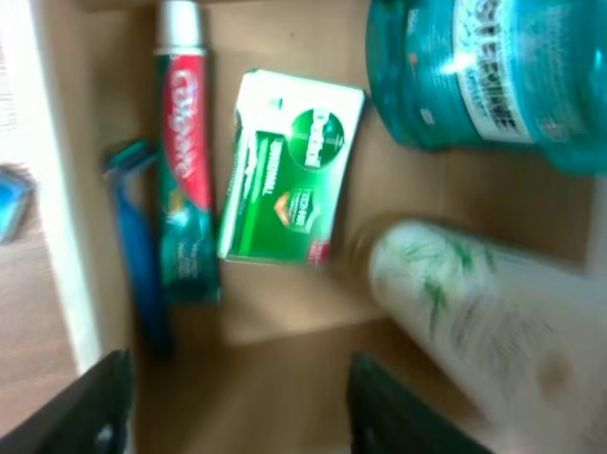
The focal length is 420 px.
### If the two were slid sideways, each keeping its distance from the camera, until they overlapped in the picture, which of the green soap pack or the blue bottle at <514, 67> would be partly hidden?
the green soap pack

### If you push the white bottle at <536, 335> toward the centre of the photo, on which side of it are you, left or right?
right

### If the image is split into two equal columns numbered 0 and 1 from the left, which holds the blue bottle at <514, 67>, column 1 or column 0?
column 1

### In a re-render with exponential distance fog, which would show stronger contrast, the blue bottle at <514, 67> or the green soap pack?
the blue bottle

### Which side of the green soap pack, left or right from the camera's view, can a gripper come in from sideways with no risk of bumping the white bottle at <536, 335>?
left

### For the red Colgate toothpaste tube and the white bottle at <536, 335> to be equally far from the camera by moving only the white bottle at <536, 335>, should the white bottle at <536, 335> go toward the camera or away from the camera?
away from the camera

